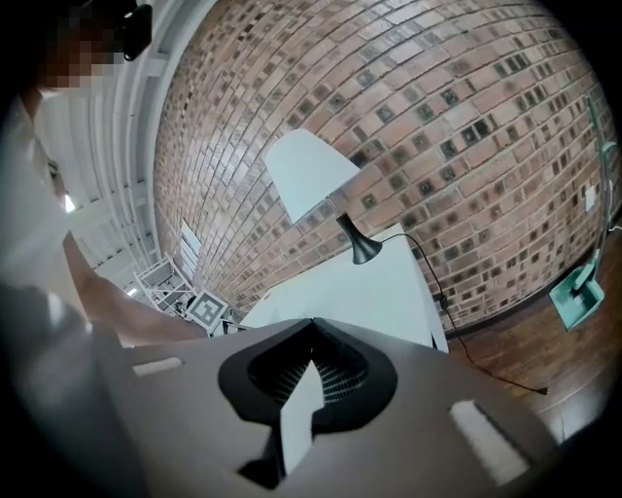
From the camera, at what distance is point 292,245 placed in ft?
2.14

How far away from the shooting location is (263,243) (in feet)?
2.37

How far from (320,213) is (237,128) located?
1.654 ft

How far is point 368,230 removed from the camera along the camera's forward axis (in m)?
0.48

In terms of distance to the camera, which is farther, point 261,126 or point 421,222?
point 261,126

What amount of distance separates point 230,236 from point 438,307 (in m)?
1.13

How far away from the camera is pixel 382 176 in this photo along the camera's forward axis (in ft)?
1.26

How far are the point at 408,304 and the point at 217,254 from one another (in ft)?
3.89

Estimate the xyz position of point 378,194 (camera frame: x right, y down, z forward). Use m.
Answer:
(0.203, -0.163, 0.412)

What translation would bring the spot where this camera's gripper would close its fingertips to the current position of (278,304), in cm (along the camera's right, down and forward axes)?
(-12.8, 17.6, 44.4)

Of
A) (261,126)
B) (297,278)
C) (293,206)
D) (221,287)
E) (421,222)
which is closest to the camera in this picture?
(293,206)

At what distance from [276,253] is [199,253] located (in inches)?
37.64

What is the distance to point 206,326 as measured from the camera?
21.8 cm

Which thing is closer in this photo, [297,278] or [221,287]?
[297,278]

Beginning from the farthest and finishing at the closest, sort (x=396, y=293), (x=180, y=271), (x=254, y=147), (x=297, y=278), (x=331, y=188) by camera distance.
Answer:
1. (x=180, y=271)
2. (x=297, y=278)
3. (x=254, y=147)
4. (x=331, y=188)
5. (x=396, y=293)

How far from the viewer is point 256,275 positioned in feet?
2.96

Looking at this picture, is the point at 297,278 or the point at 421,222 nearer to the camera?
the point at 421,222

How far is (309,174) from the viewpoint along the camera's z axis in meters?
0.27

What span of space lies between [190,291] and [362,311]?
261.2cm

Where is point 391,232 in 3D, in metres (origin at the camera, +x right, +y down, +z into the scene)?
(0.231, -0.042, 0.397)

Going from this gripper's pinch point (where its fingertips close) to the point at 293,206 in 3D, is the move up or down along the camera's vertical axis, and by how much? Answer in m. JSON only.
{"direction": "up", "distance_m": 0.146}

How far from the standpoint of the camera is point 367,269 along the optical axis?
1.091ft

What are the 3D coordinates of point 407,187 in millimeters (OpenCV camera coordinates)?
(280, -176, 367)

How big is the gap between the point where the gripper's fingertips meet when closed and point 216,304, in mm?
241

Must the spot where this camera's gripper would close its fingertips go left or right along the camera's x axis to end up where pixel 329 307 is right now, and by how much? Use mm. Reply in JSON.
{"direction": "right", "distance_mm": 46}

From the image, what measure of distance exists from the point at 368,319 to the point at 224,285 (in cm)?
139.5

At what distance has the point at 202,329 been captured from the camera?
0.711 ft
